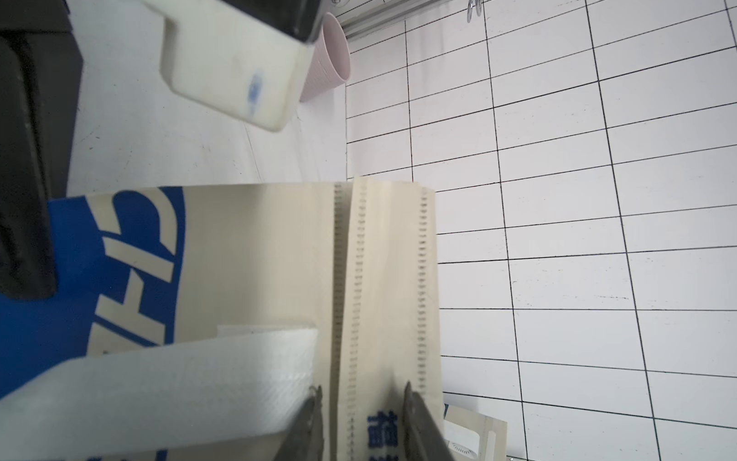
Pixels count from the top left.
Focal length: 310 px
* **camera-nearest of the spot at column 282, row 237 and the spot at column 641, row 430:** The spot at column 282, row 237.
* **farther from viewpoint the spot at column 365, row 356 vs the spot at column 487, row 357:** The spot at column 487, row 357.
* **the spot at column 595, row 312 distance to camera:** 46.8 cm.
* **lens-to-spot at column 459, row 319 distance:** 54.5 cm.
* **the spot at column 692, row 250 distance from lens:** 43.7 cm.
